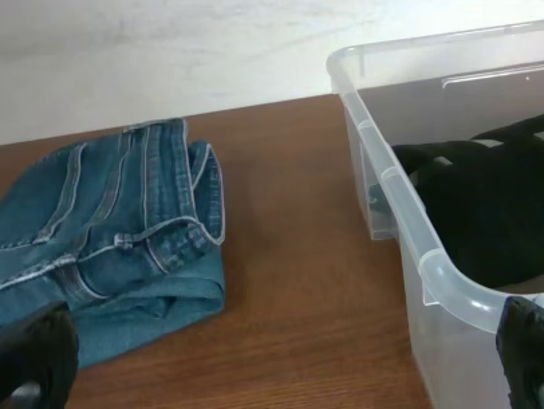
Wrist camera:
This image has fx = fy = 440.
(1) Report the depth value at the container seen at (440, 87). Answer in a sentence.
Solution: The range from the camera to the container is 0.369 m.
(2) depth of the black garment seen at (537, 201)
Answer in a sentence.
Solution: The distance between the lens and the black garment seen at (537, 201) is 0.291 m.
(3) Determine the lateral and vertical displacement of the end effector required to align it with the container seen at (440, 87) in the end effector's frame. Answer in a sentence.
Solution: Aligning the claw with the container seen at (440, 87) in the gripper's frame takes 0.127 m right and 0.029 m down.
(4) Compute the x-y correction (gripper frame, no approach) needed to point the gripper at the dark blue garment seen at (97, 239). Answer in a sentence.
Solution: The in-plane displacement from the gripper axis to the dark blue garment seen at (97, 239) amounts to 0.136 m left and 0.107 m down.
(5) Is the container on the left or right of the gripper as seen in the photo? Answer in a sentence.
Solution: The container is positioned to the gripper's right.
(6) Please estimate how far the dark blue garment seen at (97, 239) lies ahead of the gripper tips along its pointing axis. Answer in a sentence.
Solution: The axial distance from the jaws to the dark blue garment seen at (97, 239) is 0.181 m.
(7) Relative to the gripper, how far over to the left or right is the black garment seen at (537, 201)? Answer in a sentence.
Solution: Lining my fingers up with the black garment seen at (537, 201) takes a sideways move of 0.167 m right.
